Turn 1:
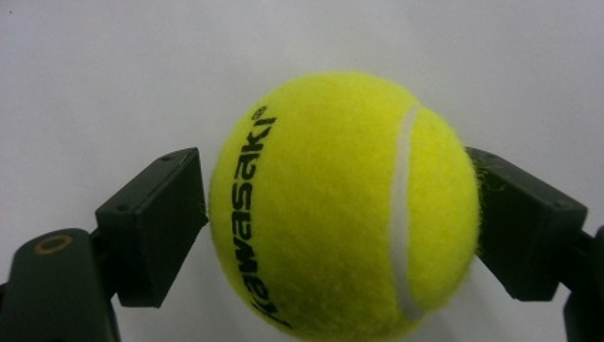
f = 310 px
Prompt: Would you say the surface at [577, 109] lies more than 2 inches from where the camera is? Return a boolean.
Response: True

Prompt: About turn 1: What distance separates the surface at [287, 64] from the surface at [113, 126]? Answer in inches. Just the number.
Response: 2.9

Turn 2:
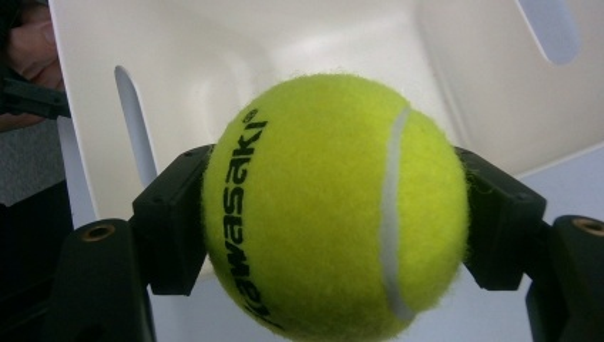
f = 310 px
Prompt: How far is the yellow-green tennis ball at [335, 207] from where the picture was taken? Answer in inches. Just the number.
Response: 2.4

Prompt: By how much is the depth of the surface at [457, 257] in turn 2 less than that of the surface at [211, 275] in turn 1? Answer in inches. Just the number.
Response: 1.9

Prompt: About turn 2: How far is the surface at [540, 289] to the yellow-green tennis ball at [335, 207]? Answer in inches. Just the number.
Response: 2.0

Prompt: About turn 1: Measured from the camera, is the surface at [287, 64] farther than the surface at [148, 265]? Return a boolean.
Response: True

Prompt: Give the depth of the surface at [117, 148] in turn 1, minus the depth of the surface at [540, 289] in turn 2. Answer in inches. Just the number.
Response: 2.2

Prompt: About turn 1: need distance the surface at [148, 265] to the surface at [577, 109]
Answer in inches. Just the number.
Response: 6.0

